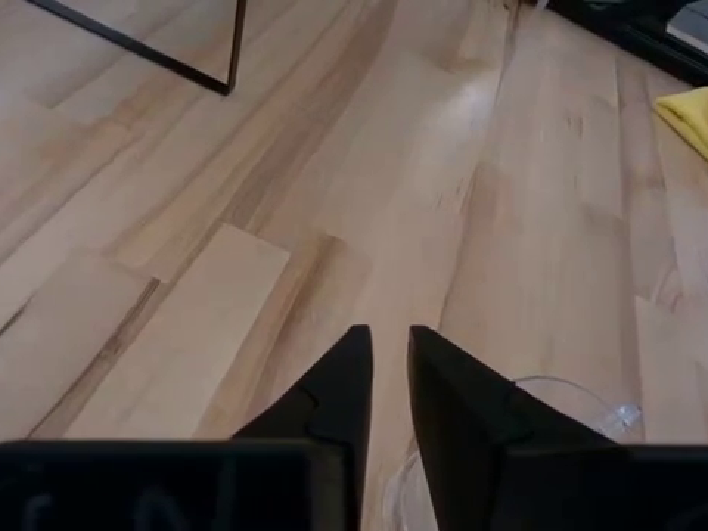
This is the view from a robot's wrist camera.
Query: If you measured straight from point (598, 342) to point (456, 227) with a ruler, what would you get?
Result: Roughly 0.119 metres.
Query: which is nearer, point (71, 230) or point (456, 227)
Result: Point (71, 230) is the nearer one.
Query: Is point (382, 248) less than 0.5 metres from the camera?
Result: yep
